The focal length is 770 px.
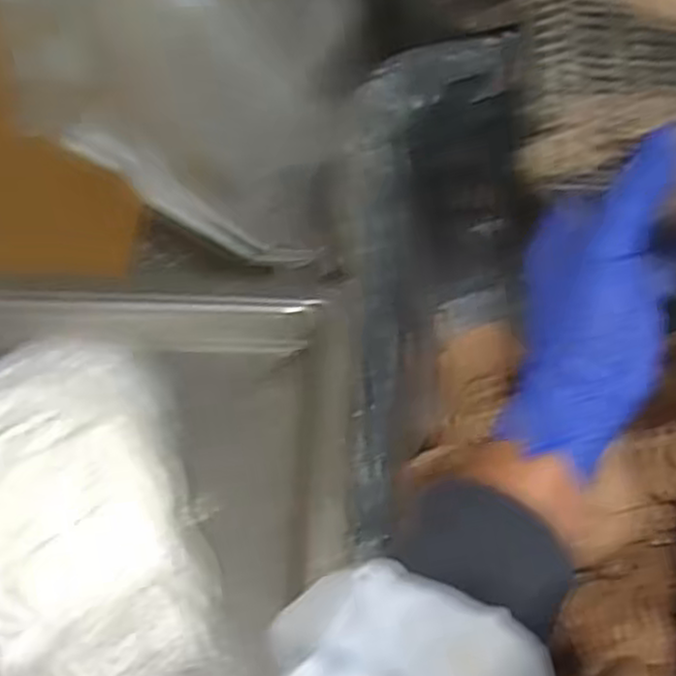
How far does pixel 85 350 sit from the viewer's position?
56.2 cm

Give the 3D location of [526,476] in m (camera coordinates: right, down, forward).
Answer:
(0.075, 0.056, 0.294)

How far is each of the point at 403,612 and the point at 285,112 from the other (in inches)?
25.52

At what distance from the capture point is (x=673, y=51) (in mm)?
373

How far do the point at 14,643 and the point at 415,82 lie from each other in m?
0.461

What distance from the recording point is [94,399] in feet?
1.670

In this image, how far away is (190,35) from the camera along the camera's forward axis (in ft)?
2.589

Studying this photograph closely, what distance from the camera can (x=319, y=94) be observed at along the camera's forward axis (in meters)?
0.827

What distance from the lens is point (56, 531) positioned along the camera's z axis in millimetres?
467

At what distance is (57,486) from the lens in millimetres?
481

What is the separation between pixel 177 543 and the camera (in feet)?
1.517

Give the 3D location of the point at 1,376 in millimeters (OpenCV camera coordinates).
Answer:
(-211, 33, 542)

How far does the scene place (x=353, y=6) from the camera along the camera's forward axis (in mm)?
798

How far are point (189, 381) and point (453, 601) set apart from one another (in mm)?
336

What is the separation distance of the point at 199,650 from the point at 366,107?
1.289ft

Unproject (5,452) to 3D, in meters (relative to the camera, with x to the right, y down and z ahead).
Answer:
(-0.193, 0.074, 0.491)
